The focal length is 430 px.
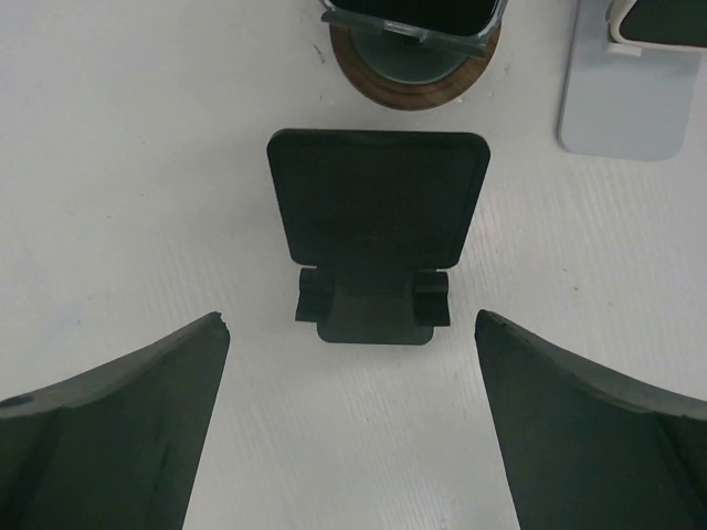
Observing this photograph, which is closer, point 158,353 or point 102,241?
point 158,353

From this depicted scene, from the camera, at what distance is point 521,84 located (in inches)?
9.39

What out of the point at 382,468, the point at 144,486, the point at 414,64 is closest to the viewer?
the point at 144,486

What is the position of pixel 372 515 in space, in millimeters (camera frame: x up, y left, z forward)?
(-160, -12, 281)

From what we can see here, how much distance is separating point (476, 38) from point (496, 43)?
7.9cm

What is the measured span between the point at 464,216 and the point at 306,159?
56mm

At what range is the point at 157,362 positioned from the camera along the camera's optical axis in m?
0.099

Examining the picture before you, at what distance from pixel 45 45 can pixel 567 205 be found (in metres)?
0.319

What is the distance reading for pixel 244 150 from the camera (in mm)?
253

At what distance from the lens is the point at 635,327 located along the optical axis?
0.253 m

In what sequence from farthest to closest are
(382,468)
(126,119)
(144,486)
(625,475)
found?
1. (382,468)
2. (126,119)
3. (144,486)
4. (625,475)

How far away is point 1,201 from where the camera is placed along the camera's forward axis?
267 millimetres

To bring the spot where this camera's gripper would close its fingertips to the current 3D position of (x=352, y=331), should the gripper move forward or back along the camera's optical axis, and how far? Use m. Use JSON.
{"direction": "forward", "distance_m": 0.103}

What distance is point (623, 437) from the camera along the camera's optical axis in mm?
67

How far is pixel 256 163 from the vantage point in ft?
0.833

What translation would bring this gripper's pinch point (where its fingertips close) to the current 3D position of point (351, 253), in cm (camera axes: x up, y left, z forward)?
(2.4, 0.0, 1.4)

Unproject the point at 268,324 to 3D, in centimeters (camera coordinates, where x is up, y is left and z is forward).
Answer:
(-3.3, 5.3, 26.7)

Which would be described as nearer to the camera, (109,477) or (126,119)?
(109,477)

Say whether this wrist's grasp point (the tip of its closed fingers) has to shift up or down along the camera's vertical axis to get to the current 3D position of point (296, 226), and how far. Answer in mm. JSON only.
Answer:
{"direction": "up", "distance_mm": 33}

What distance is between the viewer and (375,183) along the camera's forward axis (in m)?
0.130

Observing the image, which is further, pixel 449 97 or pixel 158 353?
pixel 449 97

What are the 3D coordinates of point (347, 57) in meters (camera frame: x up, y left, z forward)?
(0.118, 0.004, 0.238)

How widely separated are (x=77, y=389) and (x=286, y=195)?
0.255 ft

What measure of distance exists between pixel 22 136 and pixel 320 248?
0.227 meters

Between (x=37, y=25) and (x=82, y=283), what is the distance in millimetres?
153

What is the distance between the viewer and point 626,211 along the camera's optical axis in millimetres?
244

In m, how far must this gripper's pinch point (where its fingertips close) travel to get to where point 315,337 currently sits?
0.121
